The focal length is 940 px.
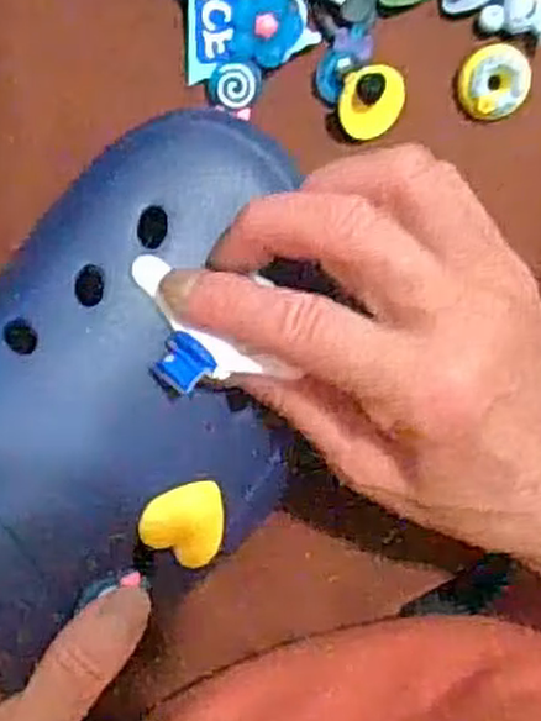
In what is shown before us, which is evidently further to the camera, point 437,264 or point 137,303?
point 137,303

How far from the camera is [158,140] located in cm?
29.0

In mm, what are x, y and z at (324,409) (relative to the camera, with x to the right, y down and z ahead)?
(15, 14, 269)

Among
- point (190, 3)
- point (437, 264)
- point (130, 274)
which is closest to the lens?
point (437, 264)

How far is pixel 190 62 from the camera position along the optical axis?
1.131 ft

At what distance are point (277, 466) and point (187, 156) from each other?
10.0 centimetres

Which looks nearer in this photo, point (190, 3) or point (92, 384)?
point (92, 384)

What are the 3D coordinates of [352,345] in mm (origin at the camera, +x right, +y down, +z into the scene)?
(20, -3, 245)

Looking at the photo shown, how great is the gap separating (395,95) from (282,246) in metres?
0.12

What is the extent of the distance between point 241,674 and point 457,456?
122 millimetres

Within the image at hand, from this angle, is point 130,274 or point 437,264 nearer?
point 437,264

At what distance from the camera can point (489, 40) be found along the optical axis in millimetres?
358

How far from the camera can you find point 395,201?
257 mm

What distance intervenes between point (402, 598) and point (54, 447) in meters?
0.15

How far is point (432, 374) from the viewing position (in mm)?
242

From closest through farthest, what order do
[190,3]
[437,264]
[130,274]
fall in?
1. [437,264]
2. [130,274]
3. [190,3]

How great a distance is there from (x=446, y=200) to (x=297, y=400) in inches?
2.60

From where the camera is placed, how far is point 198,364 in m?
0.27

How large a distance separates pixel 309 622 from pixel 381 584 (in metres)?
0.03

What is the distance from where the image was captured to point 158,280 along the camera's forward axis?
0.900 ft

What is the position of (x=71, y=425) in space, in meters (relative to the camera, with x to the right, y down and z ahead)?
(-0.058, 0.019, 0.266)

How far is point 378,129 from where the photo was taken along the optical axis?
0.35m

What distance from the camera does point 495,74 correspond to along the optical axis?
1.151 feet
